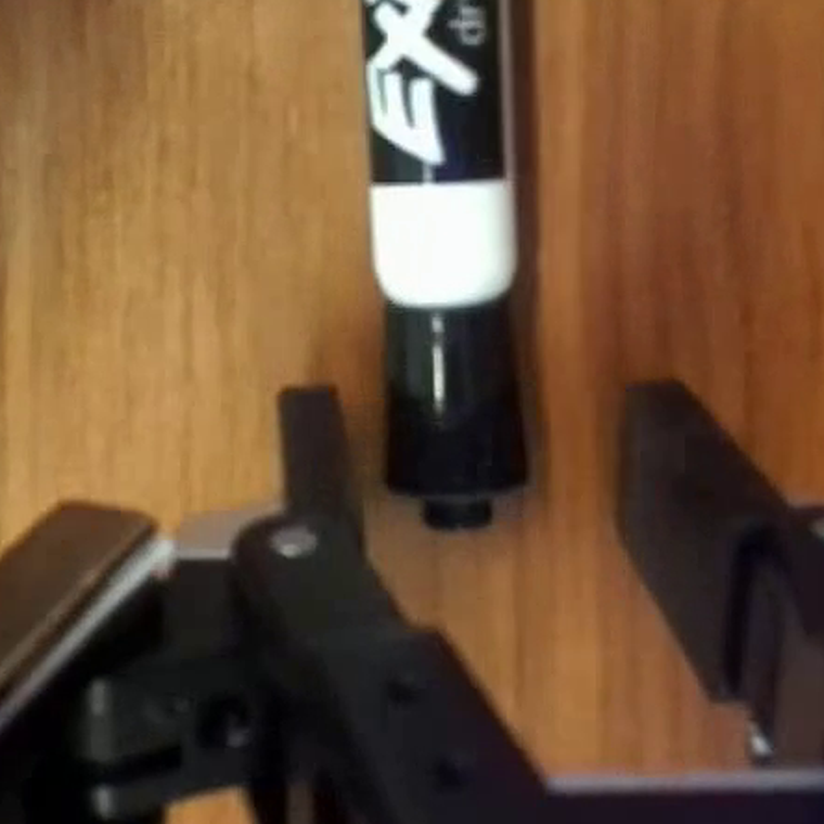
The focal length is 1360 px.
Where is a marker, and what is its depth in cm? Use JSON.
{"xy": [435, 19], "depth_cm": 15.6}
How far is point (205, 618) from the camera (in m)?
0.122
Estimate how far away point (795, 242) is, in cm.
16.6
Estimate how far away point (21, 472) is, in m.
0.187
